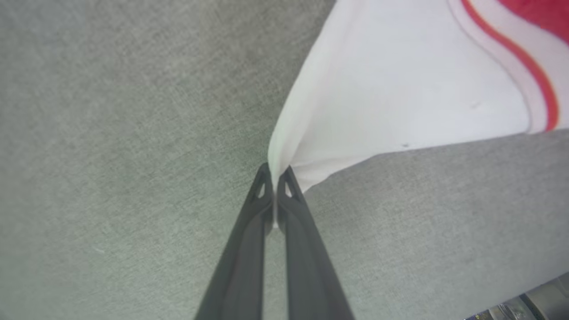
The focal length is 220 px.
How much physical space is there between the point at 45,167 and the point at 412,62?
0.650ft

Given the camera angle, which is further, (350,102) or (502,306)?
(502,306)

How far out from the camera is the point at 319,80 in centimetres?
9.9

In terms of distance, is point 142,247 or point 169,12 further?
point 142,247

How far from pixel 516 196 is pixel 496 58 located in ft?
0.269

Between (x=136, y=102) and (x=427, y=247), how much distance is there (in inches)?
7.12

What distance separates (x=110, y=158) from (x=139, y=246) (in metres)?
0.056

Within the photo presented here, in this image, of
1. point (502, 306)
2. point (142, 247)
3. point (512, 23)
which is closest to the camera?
point (512, 23)

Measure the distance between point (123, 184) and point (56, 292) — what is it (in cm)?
12.0

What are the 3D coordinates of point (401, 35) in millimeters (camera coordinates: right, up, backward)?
(52, 51, -93)

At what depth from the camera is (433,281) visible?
0.141 meters

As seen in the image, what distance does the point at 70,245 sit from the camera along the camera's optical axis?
0.426ft

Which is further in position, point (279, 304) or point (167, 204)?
point (279, 304)

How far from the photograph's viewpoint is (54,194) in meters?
0.119

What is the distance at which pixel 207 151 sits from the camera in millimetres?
109

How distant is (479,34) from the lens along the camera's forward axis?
9.2cm

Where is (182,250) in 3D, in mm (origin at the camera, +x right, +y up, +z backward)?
(-60, -58, -128)

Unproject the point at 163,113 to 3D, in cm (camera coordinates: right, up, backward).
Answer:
(-5.8, 1.9, -10.4)

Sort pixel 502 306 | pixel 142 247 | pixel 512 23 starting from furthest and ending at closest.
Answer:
pixel 502 306 > pixel 142 247 > pixel 512 23

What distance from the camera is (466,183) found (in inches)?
4.52

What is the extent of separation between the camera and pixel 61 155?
0.112 meters

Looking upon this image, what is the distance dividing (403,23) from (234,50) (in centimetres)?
7.5

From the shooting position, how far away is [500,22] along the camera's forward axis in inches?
3.57
